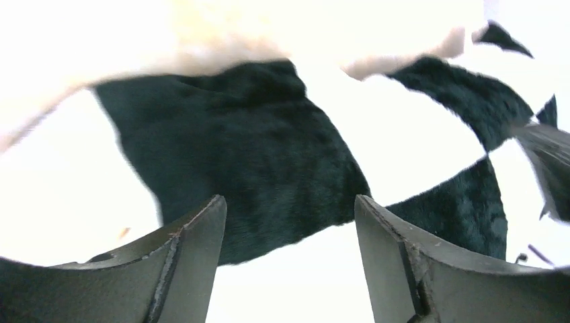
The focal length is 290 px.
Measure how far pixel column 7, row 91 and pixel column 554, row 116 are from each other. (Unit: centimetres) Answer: ~61.7 cm
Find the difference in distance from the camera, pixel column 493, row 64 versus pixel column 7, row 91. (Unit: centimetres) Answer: ~23.0 cm
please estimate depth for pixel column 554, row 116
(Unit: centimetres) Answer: ~42.0 cm
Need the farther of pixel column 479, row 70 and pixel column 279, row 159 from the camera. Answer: pixel column 479, row 70
